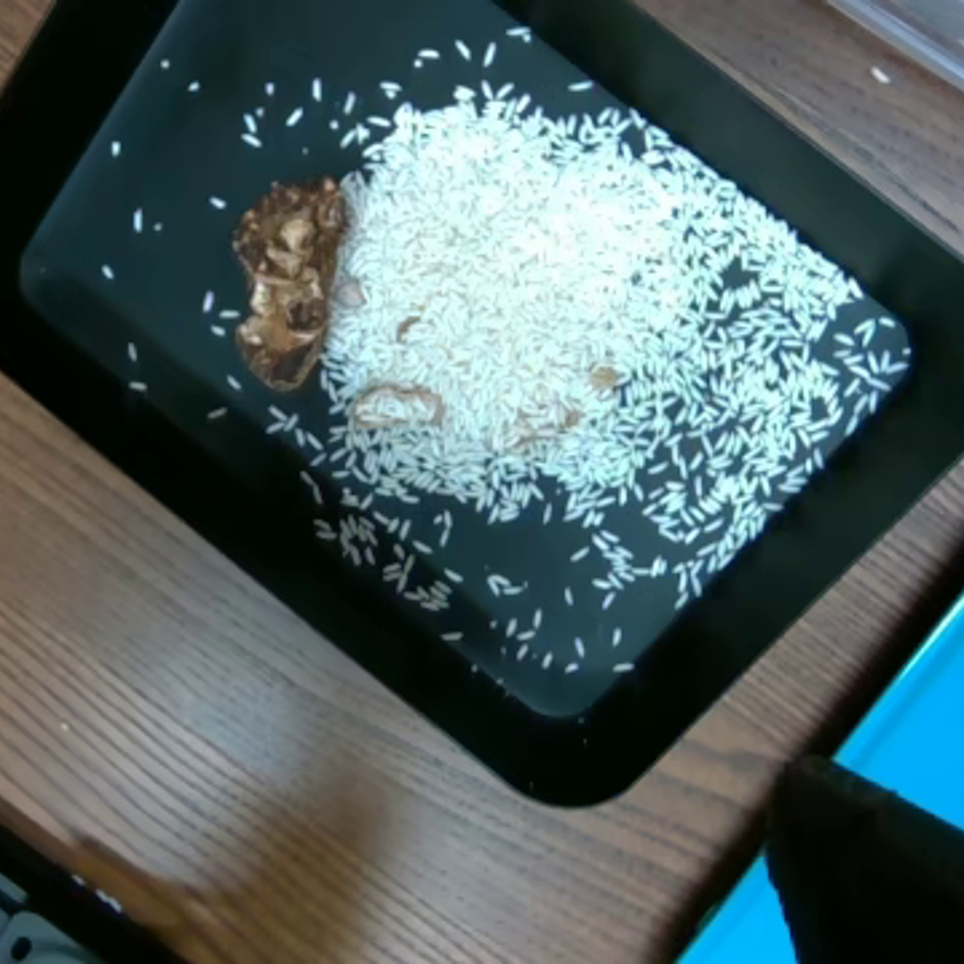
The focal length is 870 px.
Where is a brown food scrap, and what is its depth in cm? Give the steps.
Position in the image: (293, 226)
Endpoints: (263, 381), (298, 186)
Size in pixels = √((298 - 263)² + (381 - 186)²) = 198 px
Real size ≈ 5.9 cm
Depth = focal length × real size / size in pixels = 870 × 5.9 / 198 = 25.9 cm
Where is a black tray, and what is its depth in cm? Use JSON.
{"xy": [566, 732], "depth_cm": 28.9}
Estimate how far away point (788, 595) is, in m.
0.246
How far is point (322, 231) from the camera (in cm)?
25.8
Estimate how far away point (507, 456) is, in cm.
27.8
